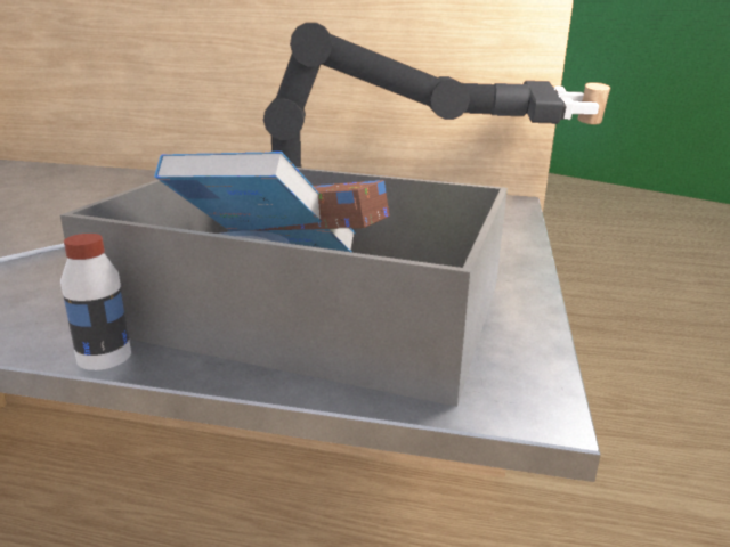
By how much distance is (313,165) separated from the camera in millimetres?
1141

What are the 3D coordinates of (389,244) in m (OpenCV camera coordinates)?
(0.030, -0.036, 0.729)

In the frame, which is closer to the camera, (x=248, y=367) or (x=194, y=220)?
(x=248, y=367)

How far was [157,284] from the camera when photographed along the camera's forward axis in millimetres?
538

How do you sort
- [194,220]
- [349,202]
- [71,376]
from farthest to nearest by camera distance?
[194,220]
[349,202]
[71,376]

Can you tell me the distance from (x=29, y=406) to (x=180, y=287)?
4.225ft

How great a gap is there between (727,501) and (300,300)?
1243mm

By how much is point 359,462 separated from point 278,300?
3.178 ft

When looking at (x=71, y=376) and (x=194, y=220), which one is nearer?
(x=71, y=376)

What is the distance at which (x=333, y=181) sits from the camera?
0.721m

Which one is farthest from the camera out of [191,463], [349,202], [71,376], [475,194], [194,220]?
[191,463]

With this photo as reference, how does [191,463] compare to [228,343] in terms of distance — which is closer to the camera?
[228,343]

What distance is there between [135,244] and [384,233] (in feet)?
0.997

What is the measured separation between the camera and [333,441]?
0.481 metres

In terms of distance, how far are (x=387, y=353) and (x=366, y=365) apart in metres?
0.023

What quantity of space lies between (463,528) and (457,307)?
90.6 centimetres

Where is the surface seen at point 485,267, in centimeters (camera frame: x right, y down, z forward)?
(11.1, -0.6, 54.4)

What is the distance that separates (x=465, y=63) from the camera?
3.329 ft

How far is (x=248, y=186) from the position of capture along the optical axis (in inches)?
21.61

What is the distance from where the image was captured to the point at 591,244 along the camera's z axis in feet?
9.086

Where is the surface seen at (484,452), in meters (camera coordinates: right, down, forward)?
(0.092, 0.139, 0.456)

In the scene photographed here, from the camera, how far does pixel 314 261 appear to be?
476mm

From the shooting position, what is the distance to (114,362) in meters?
0.529
